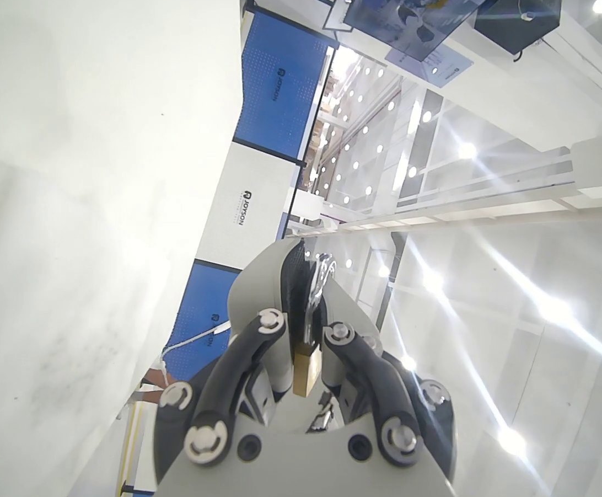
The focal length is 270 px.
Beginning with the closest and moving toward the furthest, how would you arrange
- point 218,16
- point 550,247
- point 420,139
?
1. point 218,16
2. point 550,247
3. point 420,139

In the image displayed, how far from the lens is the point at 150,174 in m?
0.244

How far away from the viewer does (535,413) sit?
13.154 feet

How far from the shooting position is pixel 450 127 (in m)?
6.547

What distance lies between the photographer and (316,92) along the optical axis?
3143 millimetres

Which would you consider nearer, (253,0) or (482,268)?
(253,0)

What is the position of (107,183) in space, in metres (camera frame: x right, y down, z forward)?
(-0.130, -0.044, 0.179)

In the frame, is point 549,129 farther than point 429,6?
Yes

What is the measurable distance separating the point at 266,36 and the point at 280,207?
1881mm

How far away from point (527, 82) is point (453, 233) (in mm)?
4237

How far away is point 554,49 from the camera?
90.42 inches

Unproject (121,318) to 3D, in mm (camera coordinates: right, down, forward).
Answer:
(-183, 71, 265)

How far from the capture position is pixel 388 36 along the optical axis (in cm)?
225.0

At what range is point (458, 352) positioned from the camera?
5671 mm

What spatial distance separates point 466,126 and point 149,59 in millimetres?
7652

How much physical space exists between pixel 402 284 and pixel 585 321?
430.8cm

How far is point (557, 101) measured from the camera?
108.75 inches
